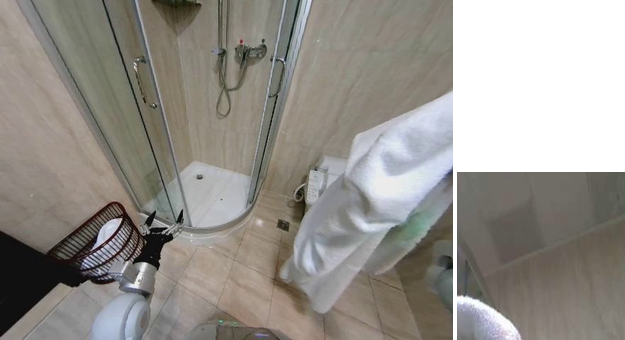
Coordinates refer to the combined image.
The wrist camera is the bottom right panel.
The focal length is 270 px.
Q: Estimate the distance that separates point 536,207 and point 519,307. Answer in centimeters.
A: 41.6
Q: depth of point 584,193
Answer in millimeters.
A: 1479
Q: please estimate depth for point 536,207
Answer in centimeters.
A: 147.7
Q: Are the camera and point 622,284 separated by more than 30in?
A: yes
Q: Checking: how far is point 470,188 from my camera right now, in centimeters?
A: 136.9
